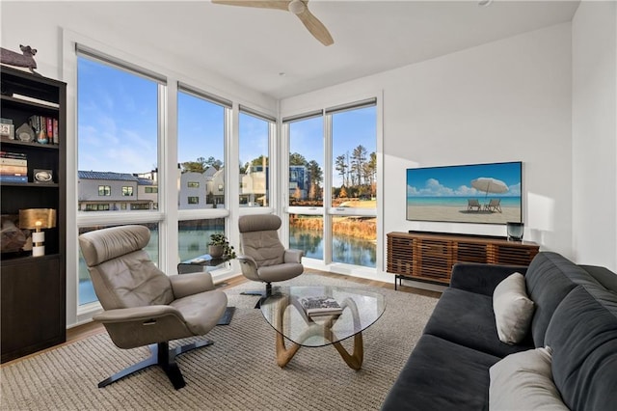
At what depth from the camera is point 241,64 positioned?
393cm

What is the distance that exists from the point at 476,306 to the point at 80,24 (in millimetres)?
4332

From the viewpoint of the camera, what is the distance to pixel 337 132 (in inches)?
192

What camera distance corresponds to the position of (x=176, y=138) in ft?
12.4

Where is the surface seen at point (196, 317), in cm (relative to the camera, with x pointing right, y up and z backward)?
(-76, -76, -195)

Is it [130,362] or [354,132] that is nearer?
[130,362]

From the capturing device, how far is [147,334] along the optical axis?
180 centimetres

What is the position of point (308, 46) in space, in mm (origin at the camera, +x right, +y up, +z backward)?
(6, 1910, -3482)

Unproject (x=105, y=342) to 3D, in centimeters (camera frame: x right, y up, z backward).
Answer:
(-176, -118, -251)

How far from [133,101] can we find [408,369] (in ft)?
12.6

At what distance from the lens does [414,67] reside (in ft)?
13.1

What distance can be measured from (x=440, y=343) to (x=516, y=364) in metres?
0.43

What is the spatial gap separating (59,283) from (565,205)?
493cm

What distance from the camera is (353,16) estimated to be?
9.53 ft

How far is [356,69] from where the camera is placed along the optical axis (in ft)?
13.6

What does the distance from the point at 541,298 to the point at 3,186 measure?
12.8ft

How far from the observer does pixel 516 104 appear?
11.0 feet

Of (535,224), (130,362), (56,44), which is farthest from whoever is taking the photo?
(535,224)

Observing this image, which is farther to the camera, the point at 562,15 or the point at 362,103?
the point at 362,103

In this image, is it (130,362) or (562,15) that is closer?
(130,362)

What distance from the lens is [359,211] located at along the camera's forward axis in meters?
4.61

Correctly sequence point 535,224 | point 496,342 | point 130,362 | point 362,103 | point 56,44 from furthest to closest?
point 362,103 → point 535,224 → point 56,44 → point 130,362 → point 496,342

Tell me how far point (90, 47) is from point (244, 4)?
1812 mm
